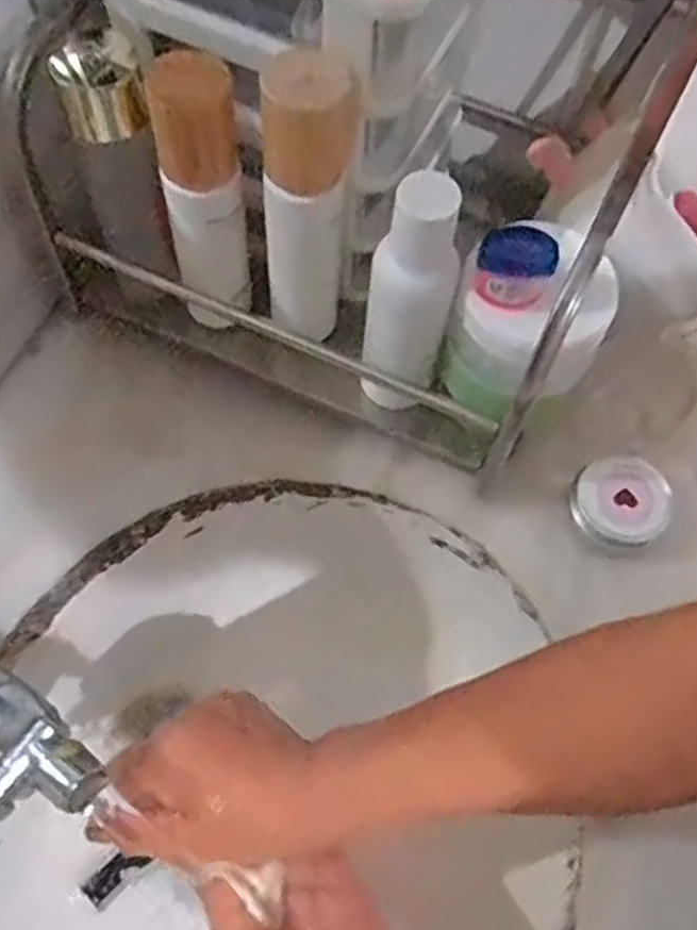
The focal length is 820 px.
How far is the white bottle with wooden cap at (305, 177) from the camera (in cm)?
41.5
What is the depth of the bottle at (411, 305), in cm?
41.8
